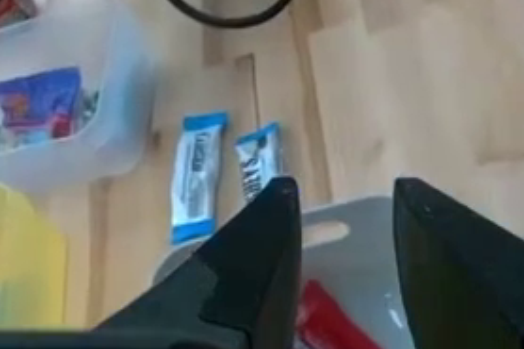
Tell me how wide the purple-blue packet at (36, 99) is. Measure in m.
About 0.045 m.

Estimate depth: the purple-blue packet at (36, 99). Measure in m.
About 0.490 m.

